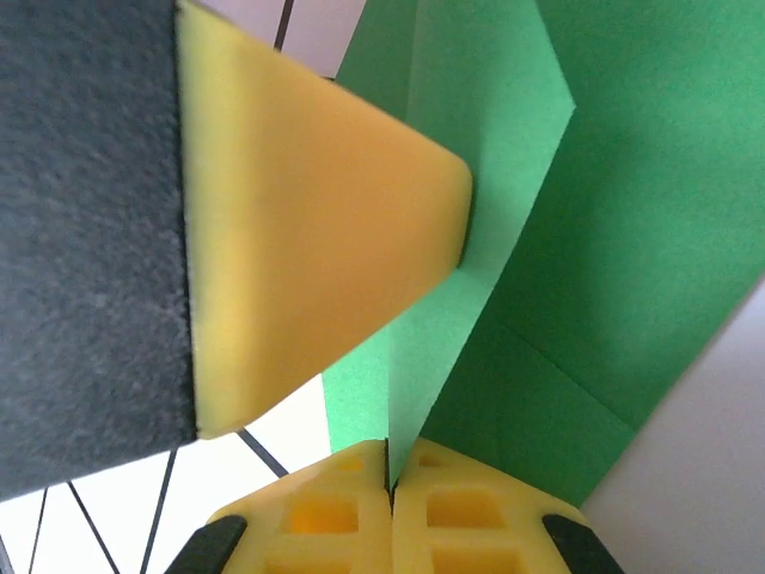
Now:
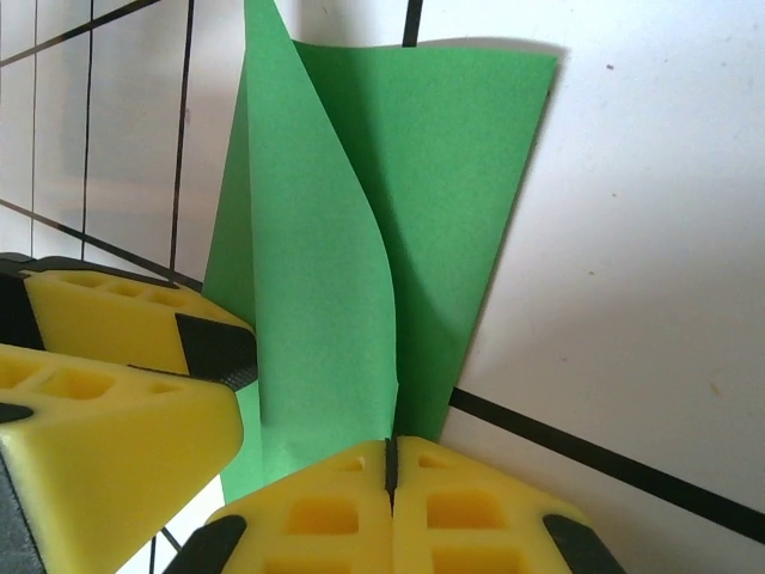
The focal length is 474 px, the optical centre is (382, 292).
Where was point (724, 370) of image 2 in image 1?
out of view
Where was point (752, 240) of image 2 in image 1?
out of view
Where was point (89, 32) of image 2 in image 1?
out of view
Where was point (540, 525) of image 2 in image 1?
on the gripper
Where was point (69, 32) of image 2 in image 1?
out of view
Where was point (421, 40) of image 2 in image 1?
out of view
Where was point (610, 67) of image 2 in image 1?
out of view
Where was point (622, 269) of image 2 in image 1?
out of view
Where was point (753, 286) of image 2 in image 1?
out of view
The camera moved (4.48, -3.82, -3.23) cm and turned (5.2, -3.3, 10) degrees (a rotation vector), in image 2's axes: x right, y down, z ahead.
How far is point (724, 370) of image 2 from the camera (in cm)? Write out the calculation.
In image 1: out of view, so can't triangulate
Estimated depth ≈ 6.3 cm
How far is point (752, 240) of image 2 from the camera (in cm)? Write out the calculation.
In image 1: out of view, so can't triangulate
Estimated depth ≈ 6.1 cm
